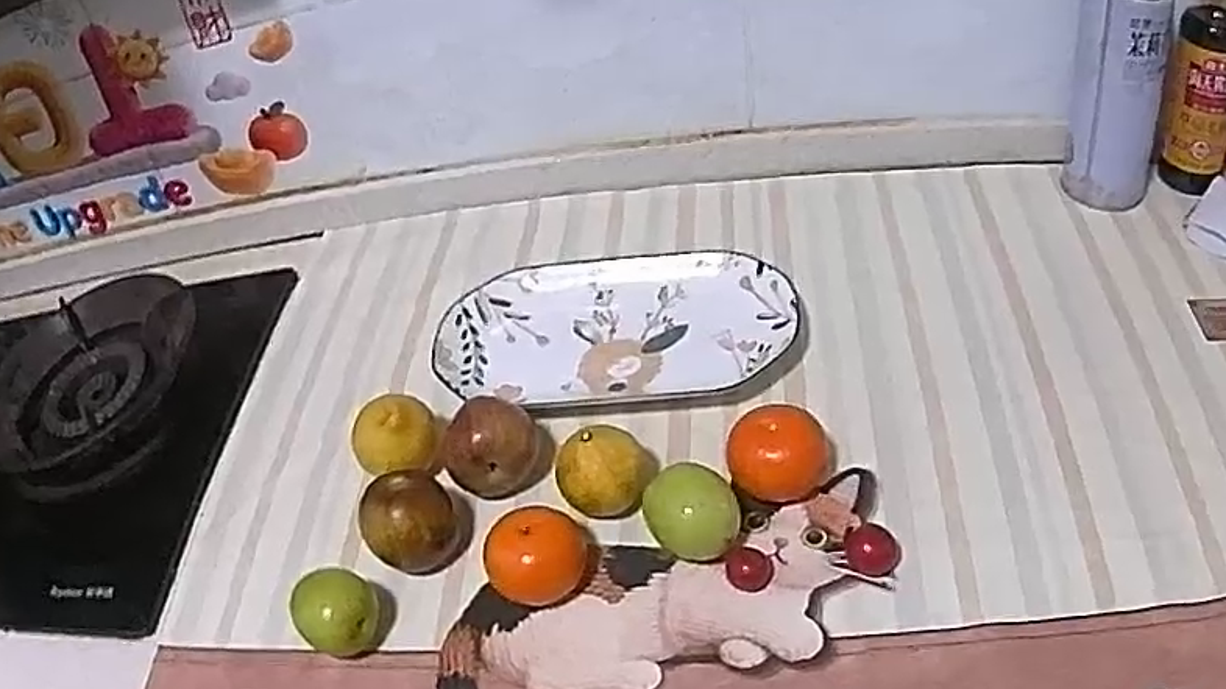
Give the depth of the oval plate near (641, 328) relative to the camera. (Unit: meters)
0.75 m

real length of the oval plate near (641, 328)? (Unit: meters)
0.29 m

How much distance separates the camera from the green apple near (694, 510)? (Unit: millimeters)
578 mm

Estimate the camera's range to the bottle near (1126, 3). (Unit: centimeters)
66 cm

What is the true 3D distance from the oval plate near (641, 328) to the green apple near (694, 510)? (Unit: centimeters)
21 cm

